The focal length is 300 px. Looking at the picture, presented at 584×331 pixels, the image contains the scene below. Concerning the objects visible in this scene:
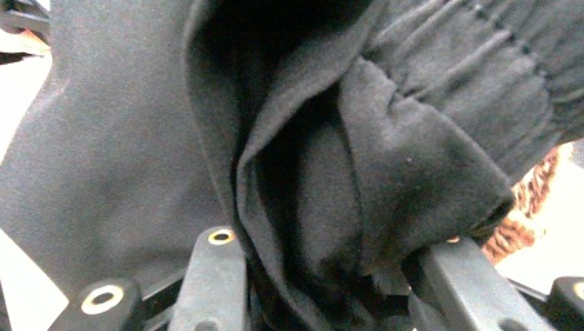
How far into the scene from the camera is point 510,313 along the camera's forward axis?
0.168 feet

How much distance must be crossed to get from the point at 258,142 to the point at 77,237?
9.0cm

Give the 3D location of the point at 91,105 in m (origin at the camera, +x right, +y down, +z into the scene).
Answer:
(-0.080, -0.024, 0.119)

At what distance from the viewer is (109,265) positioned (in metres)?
0.108

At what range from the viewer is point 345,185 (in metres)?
0.066

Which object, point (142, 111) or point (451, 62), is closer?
point (451, 62)

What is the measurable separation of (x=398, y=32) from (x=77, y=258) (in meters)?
0.124

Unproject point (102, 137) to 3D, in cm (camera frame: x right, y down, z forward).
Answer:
(-7.5, -1.1, 11.9)

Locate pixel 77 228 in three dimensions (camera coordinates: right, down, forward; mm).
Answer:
(-78, 23, 109)

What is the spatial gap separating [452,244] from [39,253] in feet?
0.430

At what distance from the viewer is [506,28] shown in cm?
6.1

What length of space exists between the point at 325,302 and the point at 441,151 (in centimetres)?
4.7

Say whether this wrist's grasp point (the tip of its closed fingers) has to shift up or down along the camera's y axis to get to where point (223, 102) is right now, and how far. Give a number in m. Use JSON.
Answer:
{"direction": "up", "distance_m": 0.019}

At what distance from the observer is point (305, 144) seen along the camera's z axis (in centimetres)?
7.1

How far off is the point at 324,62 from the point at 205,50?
24mm

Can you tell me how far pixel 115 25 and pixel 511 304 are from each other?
13.7 cm

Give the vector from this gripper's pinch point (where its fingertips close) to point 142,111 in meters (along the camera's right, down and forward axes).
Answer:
(-0.067, -0.028, 0.004)

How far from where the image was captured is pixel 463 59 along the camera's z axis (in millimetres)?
62

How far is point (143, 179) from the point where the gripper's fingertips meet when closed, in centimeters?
6.5

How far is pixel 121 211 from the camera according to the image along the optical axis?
4.38 inches

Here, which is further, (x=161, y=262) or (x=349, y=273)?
(x=161, y=262)

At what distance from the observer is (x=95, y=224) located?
0.110 m

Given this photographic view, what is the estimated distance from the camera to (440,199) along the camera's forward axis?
0.210 ft

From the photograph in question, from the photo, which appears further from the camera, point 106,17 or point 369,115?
point 106,17

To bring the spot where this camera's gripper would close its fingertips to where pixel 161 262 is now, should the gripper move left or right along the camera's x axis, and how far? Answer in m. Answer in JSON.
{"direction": "left", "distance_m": 0.052}
